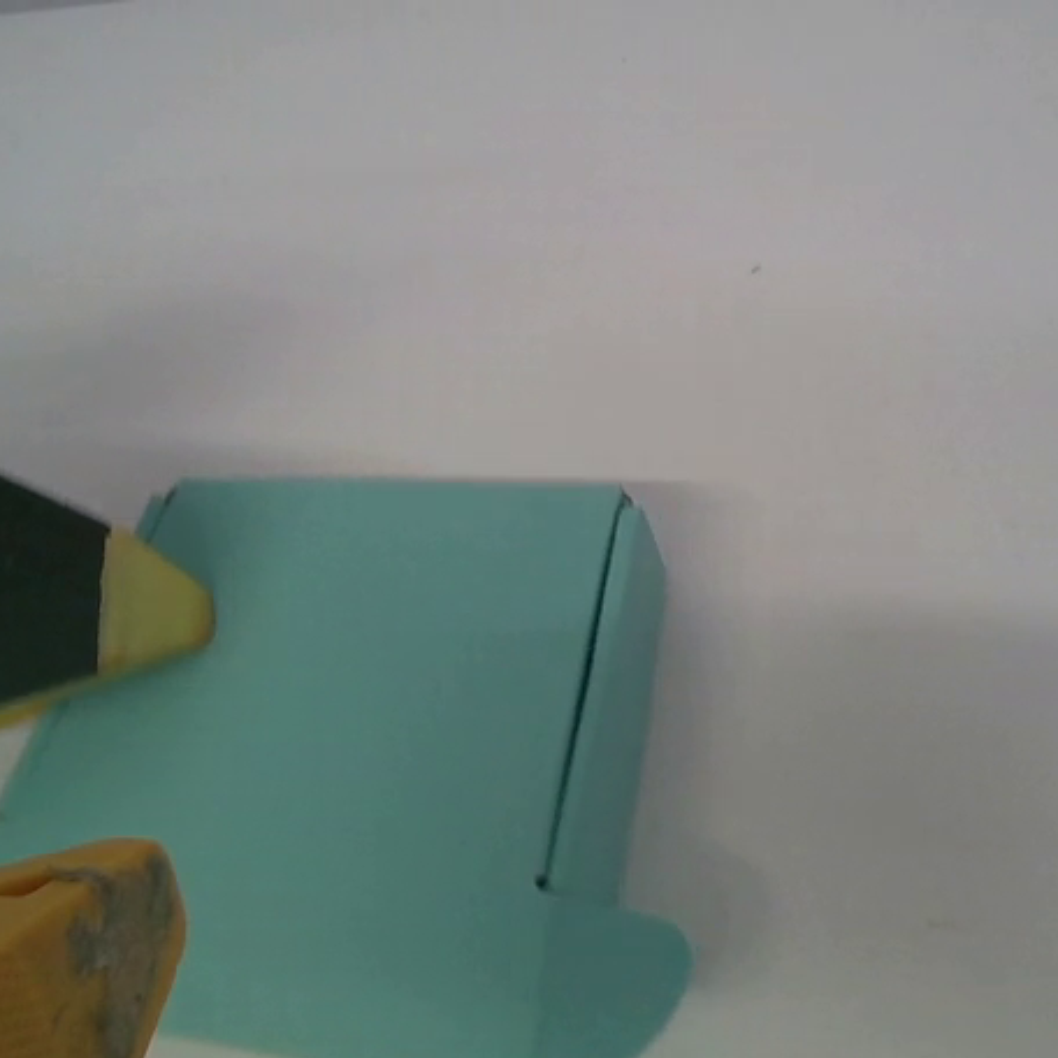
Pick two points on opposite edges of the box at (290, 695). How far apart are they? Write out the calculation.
Physical size: about 15.1 cm
Edge pixels: (282, 1053), (295, 480)
Size in the image = sqrt((295 - 282)^2 + (1053 - 480)^2) = 573 px
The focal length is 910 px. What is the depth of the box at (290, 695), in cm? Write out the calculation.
Distance from the camera = focal length * physical size / size in the image = 910 * 15.1 / 573 = 24.0 cm
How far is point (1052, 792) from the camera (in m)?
0.22
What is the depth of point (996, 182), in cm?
33.5
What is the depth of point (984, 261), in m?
0.32
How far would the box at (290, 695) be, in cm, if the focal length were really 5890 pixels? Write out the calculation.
Distance from the camera = focal length * physical size / size in the image = 5890 * 15.1 / 573 = 155.2 cm
